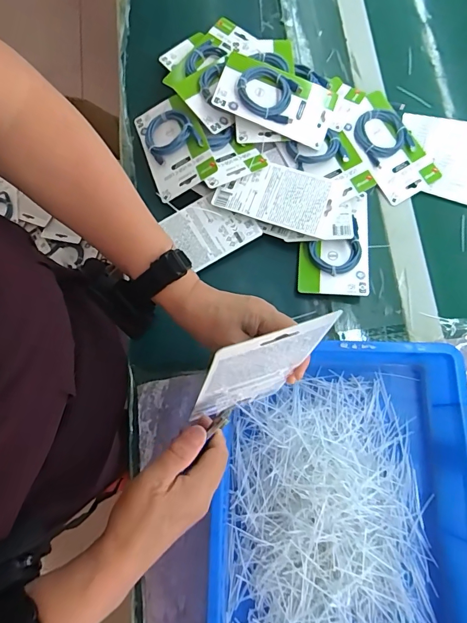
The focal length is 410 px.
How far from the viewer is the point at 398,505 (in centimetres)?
48.6

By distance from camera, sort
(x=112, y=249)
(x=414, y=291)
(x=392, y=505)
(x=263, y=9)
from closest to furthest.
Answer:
(x=112, y=249) → (x=392, y=505) → (x=414, y=291) → (x=263, y=9)

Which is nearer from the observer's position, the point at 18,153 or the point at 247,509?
the point at 18,153

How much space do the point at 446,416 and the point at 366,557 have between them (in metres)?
0.19

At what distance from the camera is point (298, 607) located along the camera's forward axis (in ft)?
1.50

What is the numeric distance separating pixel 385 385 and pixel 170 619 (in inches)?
15.25

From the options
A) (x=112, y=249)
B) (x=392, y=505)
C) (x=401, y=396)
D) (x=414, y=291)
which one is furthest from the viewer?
(x=414, y=291)

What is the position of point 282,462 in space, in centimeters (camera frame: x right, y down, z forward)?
(5.9, 18.1, 48.7)

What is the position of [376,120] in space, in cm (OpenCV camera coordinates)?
(22.6, -30.1, 64.0)

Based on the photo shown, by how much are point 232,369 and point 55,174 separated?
204mm

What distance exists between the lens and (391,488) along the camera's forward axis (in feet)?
1.61

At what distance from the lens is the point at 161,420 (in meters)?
0.54

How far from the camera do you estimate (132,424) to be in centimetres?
54.2

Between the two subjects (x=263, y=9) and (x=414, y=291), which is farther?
(x=263, y=9)

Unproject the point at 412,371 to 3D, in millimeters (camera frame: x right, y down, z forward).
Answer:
(242, 81, 546)

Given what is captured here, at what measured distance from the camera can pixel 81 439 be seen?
0.43 meters

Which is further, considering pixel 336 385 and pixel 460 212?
pixel 460 212

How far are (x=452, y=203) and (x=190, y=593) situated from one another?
660 millimetres

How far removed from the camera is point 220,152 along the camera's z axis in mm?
630

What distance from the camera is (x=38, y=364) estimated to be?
28.6cm

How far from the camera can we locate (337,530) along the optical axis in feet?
1.52

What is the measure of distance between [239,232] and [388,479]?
0.38 m

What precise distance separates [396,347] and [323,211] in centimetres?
22.7
